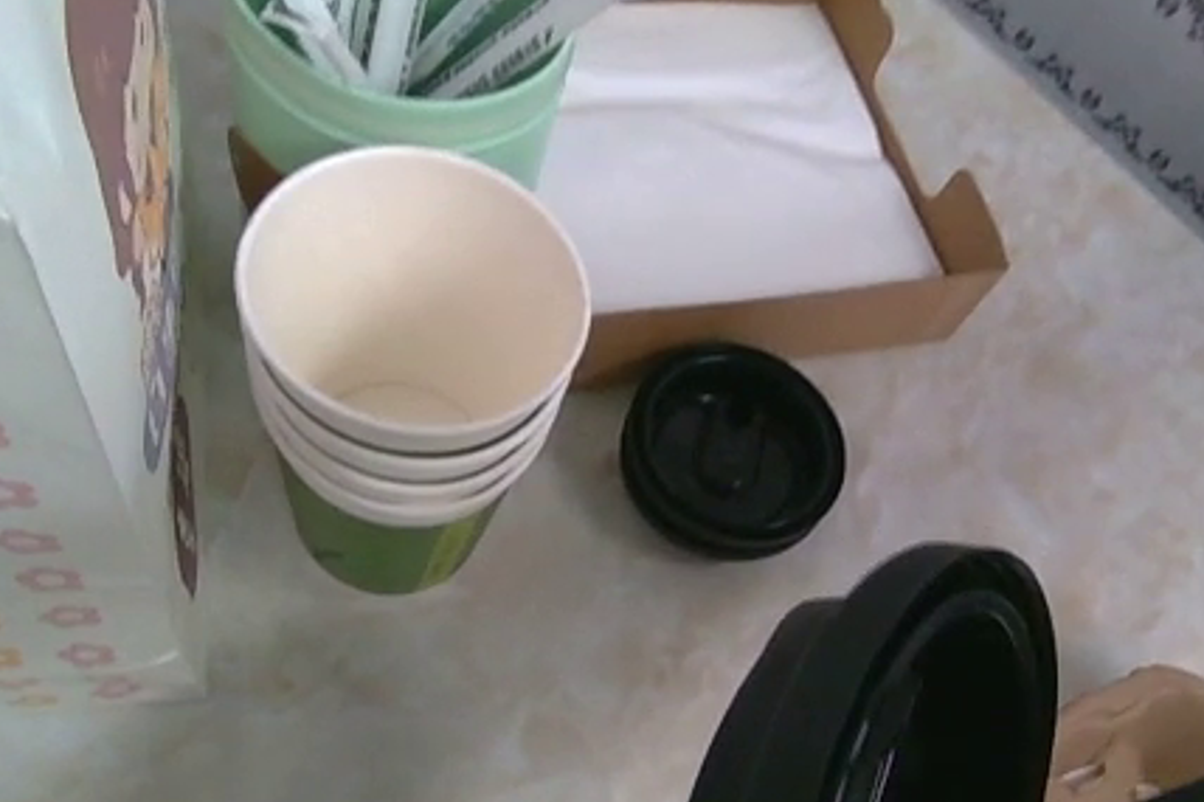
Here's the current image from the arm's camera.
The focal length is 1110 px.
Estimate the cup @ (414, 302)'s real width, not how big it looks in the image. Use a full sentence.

Side to side, the width of the cup @ (414, 302) is about 8.8 centimetres.

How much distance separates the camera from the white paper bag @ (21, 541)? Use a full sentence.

From where the picture was taken, the white paper bag @ (21, 541) is about 24.2 centimetres away.

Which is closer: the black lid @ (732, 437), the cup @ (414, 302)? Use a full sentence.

Checking the black lid @ (732, 437) against the cup @ (414, 302), the one with less depth is the cup.

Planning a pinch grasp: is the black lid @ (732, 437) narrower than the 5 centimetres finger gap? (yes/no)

no

